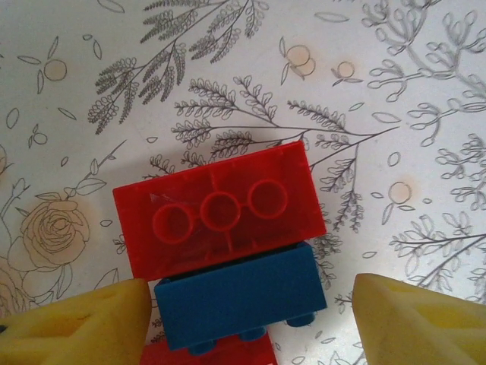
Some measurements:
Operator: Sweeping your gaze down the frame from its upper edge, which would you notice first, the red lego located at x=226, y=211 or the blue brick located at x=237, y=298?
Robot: The red lego.
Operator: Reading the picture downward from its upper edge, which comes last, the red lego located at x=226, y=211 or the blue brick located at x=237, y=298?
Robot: The blue brick.
